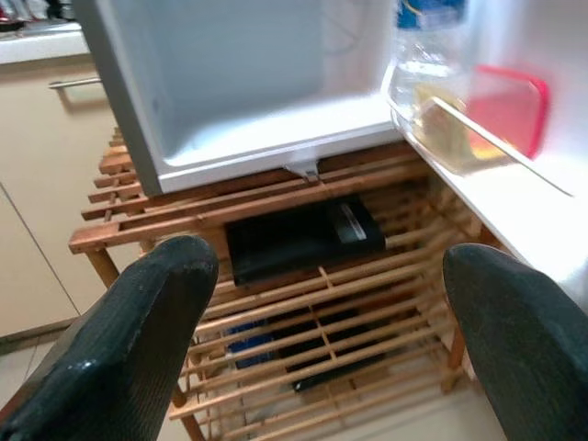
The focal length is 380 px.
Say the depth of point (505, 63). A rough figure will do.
It's 31cm away.
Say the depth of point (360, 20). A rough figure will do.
It's 57cm away.
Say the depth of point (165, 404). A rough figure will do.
It's 8cm away.
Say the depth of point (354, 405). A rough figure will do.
It's 82cm away.
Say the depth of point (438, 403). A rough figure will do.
It's 83cm away.
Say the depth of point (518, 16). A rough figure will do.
It's 29cm away.
